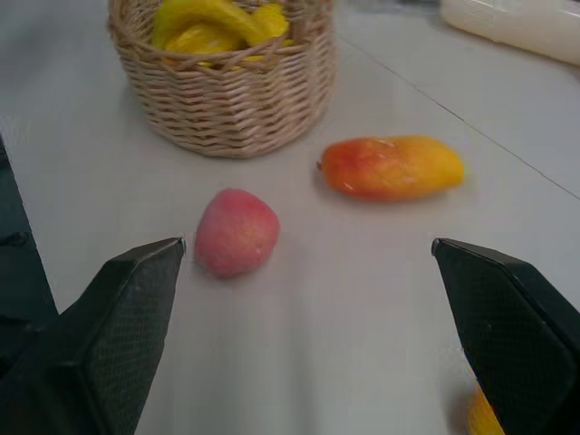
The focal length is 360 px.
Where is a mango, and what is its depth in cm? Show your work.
Location: (401, 168)
Opposite edges: (322, 171), (463, 165)
Apparent span = sqrt((463 - 322)^2 + (171 - 165)^2) = 141 px
Actual span ≈ 11.5 cm
Distance = focal length * actual span / apparent span = 360 * 11.5 / 141 = 29.4 cm
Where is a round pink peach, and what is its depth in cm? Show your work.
Location: (238, 230)
Opposite edges: (216, 275), (255, 196)
Apparent span = sqrt((255 - 216)^2 + (275 - 196)^2) = 88 px
Actual span ≈ 6.3 cm
Distance = focal length * actual span / apparent span = 360 * 6.3 / 88 = 25.8 cm
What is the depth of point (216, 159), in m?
0.340
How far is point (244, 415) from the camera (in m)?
0.219
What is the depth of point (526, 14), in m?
0.429
